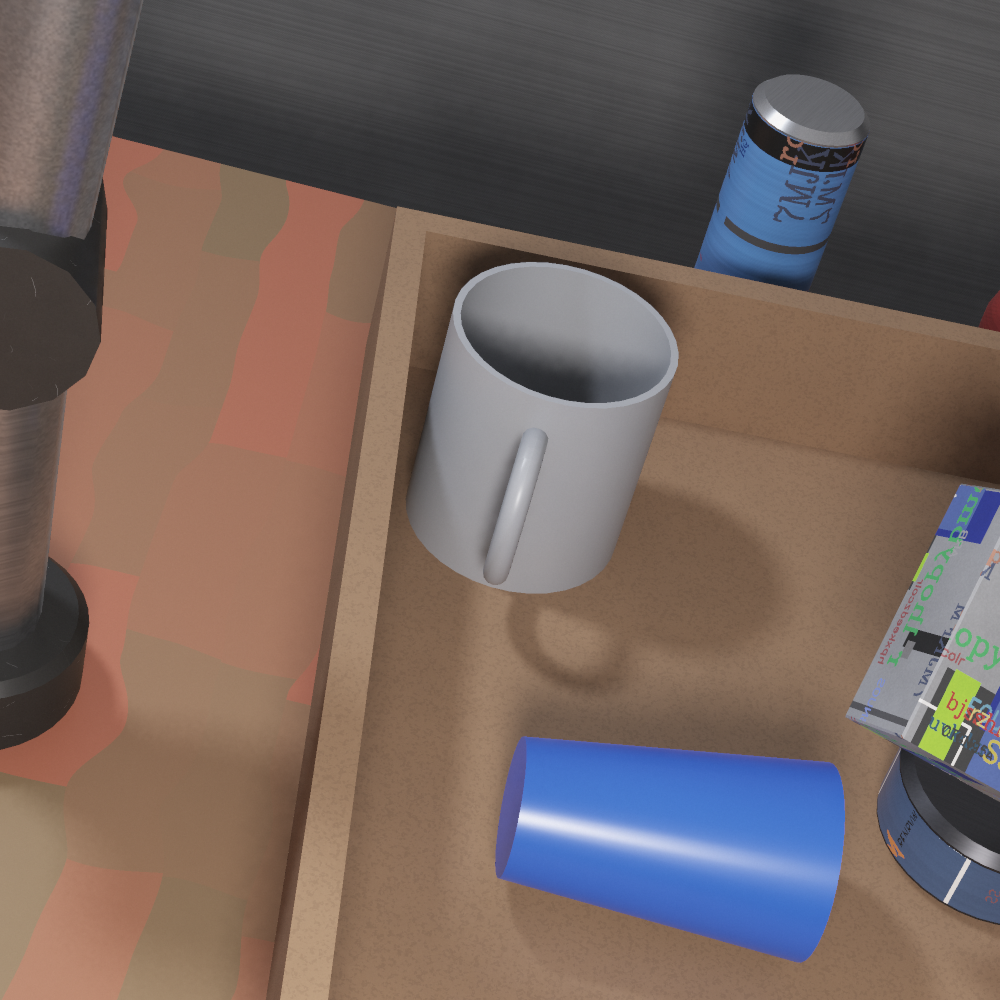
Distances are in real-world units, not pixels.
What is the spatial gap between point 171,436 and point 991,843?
366 mm

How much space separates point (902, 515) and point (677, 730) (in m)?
0.19

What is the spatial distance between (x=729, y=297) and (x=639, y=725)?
0.20m

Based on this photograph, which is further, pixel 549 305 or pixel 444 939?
pixel 549 305

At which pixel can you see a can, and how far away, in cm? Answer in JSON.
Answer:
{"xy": [785, 182], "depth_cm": 96.3}

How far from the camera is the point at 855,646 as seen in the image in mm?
910

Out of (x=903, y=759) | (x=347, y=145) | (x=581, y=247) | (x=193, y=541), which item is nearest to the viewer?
(x=903, y=759)

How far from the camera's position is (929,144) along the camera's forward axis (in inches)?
53.16

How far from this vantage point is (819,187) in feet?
3.17

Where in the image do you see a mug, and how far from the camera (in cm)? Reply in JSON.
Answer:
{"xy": [537, 434], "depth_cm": 83.0}

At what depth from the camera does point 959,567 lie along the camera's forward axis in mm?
737

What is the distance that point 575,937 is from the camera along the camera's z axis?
0.77 meters

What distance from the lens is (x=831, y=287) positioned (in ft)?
4.67

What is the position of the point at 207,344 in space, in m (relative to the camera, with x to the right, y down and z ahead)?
(-0.127, -0.068, 0.969)

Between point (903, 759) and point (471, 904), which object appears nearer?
point (471, 904)

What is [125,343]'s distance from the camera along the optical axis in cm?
95.8

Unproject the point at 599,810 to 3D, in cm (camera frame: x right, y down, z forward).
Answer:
(3.3, 10.3, 73.7)

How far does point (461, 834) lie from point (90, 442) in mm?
238

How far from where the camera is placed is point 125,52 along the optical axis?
0.62 m
